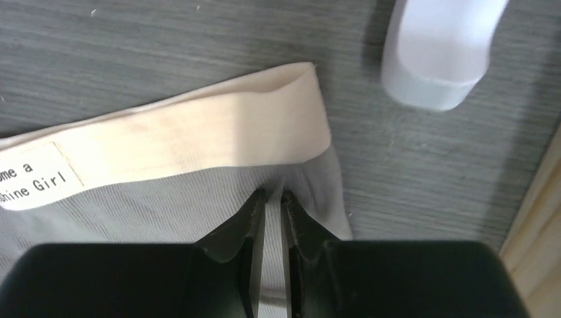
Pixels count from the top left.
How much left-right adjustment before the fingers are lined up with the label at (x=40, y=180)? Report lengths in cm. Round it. 12 left
